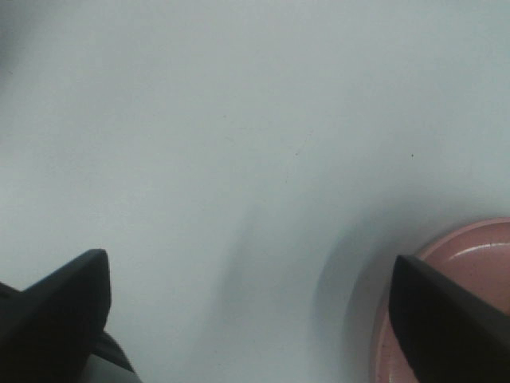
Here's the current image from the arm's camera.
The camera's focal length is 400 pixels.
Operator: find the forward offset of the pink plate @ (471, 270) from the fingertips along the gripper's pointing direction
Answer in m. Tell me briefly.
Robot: 0.132 meters or so.
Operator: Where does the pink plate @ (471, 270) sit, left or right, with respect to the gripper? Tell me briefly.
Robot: Should be right.
